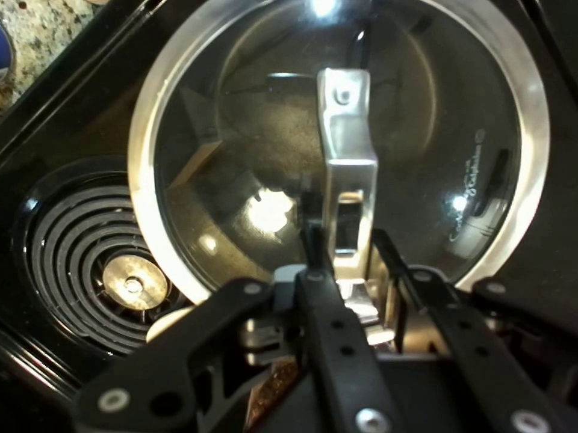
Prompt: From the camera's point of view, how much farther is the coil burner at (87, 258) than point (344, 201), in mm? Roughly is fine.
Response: 224 millimeters

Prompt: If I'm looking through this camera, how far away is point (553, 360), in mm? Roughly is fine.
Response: 113 millimeters

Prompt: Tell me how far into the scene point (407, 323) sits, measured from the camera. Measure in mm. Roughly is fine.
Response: 134 millimeters

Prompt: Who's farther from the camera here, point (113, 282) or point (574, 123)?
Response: point (113, 282)

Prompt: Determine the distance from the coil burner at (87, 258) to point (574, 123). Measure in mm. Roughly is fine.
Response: 391 millimeters

